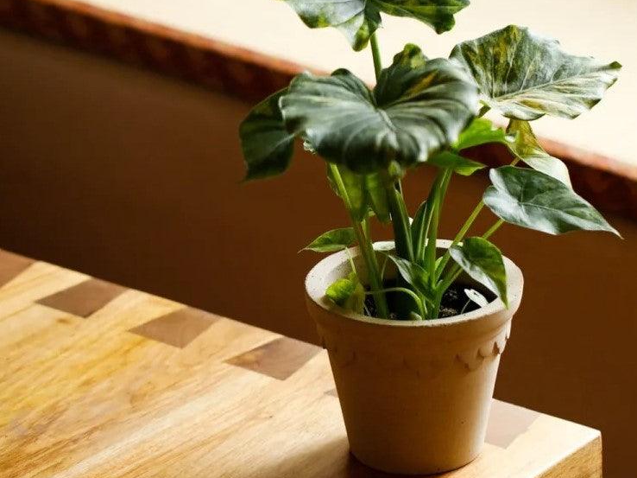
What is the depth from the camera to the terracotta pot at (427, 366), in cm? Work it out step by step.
Opposite edges: (354, 251), (354, 456)
Real size across the view ~ 14.5 cm
Size in the image = 456 - 251 = 205 px
Focal length ~ 3110 px
Depth = focal length * real size / size in the image = 3110 * 14.5 / 205 = 220.0 cm
